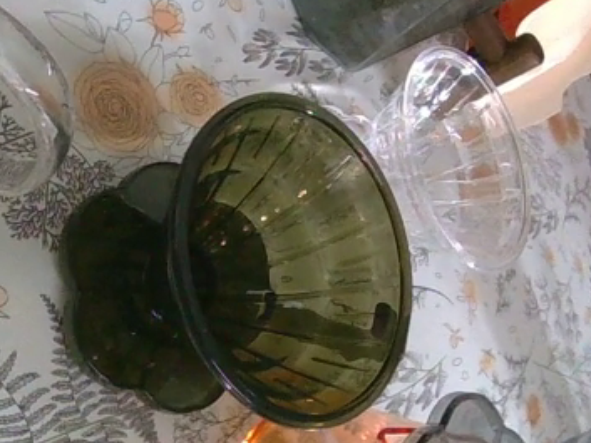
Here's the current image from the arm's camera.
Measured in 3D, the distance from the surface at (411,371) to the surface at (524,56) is 18.4 centimetres.
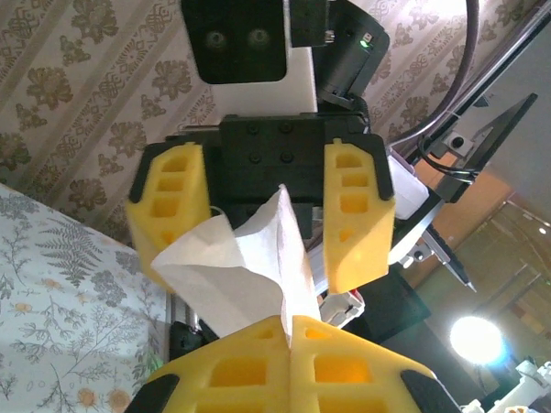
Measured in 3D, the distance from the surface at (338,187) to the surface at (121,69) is 57.5 centimetres.
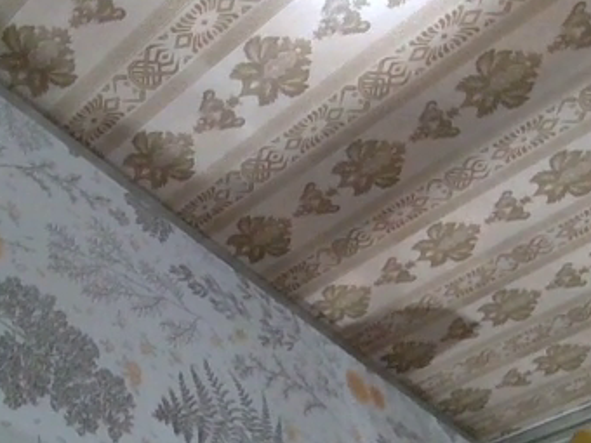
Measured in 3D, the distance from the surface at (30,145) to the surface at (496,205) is 45.1 centimetres.
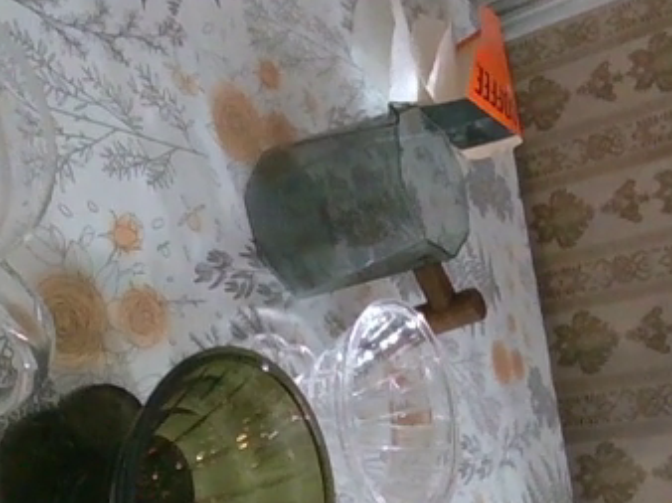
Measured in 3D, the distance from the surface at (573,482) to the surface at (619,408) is 9.4 centimetres.
